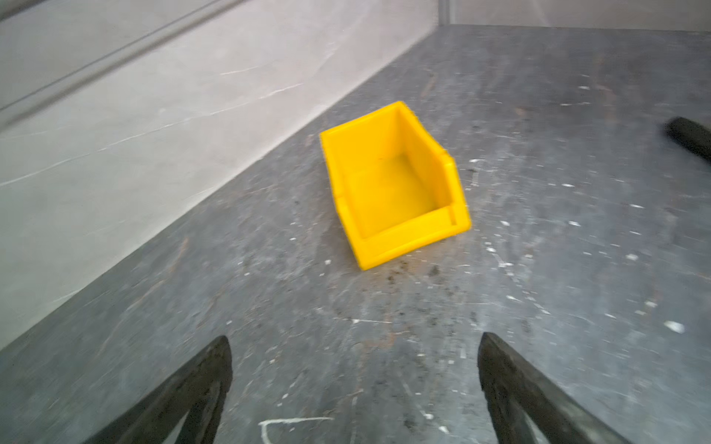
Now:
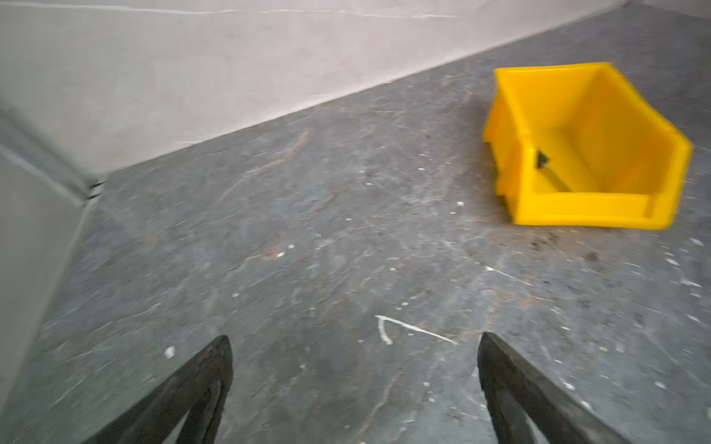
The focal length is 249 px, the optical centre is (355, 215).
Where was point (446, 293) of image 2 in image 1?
[320, 366]
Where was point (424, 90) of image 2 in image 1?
[291, 156]
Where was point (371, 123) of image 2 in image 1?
[247, 206]
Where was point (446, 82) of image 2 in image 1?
[309, 142]
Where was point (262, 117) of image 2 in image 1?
[141, 240]
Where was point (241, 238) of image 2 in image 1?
[120, 393]
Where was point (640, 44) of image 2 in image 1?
[449, 58]
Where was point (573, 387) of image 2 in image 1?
[432, 416]
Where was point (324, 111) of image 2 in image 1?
[203, 209]
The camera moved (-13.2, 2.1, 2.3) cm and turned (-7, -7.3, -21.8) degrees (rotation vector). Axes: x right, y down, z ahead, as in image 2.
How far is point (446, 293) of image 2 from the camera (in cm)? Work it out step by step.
In image 1: (320, 366)
Lens distortion: small, but non-square pixels can throw off triangulation
Depth by eye ≈ 23.8 cm
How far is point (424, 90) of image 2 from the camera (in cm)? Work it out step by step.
In image 1: (291, 156)
Lens distortion: small, but non-square pixels can throw off triangulation
Depth by eye ≈ 45.9 cm
